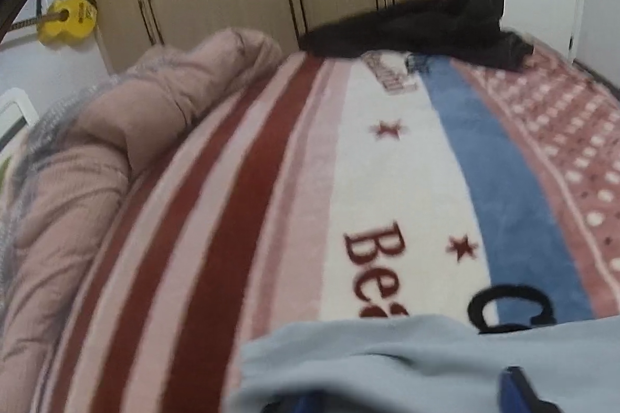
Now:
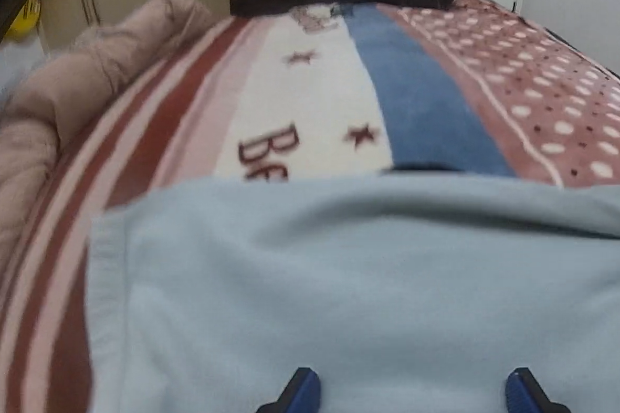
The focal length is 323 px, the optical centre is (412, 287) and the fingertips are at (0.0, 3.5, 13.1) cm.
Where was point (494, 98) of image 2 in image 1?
[572, 203]
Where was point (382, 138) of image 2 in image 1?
[481, 253]
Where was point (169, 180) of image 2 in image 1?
[276, 262]
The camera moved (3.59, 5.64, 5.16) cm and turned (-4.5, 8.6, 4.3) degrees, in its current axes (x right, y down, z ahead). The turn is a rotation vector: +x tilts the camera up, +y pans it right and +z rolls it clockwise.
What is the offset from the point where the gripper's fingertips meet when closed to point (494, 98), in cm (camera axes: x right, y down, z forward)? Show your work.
Match in image 1: (572, 203)
Lens distortion: too large to triangulate
Depth ≈ 25.7 cm
Right of the camera ≈ 7.7 cm
Down from the camera ≈ -17.7 cm
Offset = (right, down, depth) − fingertips = (7.7, -17.7, 25.7) − (0.0, 3.5, 13.1) = (7.7, -21.2, 12.6) cm
Between the fingers? no
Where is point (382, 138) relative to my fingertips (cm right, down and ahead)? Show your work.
Match in image 1: (481, 253)
Lens distortion: too large to triangulate
Depth ≈ 21.8 cm
Right of the camera ≈ -2.2 cm
Down from the camera ≈ -11.0 cm
Offset = (right, down, depth) − fingertips = (-2.2, -11.0, 21.8) − (0.0, 3.5, 13.1) = (-2.2, -14.5, 8.7) cm
Between the fingers? no
